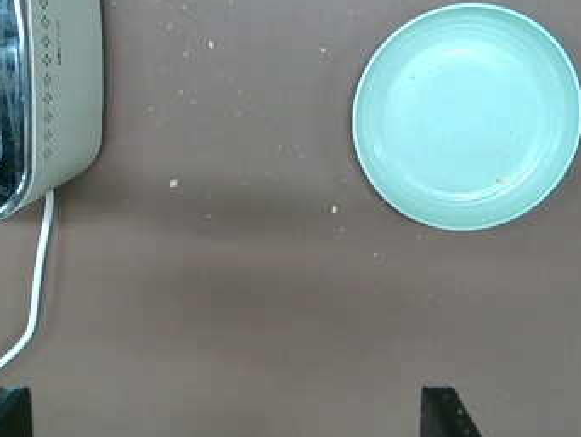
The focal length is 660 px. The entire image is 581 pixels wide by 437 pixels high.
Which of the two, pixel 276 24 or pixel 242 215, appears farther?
pixel 242 215

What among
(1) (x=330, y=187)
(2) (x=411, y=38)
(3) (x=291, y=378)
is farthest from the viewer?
(3) (x=291, y=378)

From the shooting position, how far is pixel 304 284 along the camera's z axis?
2.076 ft

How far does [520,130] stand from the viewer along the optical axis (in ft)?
1.909

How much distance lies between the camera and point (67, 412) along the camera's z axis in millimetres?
675

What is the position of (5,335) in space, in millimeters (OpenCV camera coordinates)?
(-281, 115, 654)

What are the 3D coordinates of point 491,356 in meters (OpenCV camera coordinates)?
(0.191, 0.130, 0.648)

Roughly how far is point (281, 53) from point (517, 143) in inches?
8.83

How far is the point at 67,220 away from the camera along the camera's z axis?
62.1 cm

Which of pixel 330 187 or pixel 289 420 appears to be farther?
pixel 289 420

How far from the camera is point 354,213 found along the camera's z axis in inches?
24.15

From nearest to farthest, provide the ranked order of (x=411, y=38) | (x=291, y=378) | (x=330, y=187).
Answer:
(x=411, y=38), (x=330, y=187), (x=291, y=378)

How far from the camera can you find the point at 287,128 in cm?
59.4

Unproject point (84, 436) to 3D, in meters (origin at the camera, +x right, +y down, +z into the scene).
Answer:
(-0.209, 0.218, 0.681)

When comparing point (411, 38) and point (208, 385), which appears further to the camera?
point (208, 385)

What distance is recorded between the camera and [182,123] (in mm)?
595

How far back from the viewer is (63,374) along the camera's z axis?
0.664 metres

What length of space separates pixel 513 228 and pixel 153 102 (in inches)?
13.76

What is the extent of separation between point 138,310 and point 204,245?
3.67 inches

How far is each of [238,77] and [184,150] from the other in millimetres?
84

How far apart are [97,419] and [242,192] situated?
27.7 centimetres

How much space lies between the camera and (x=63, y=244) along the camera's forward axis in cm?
62.7

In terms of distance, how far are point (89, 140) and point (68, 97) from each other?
70 mm
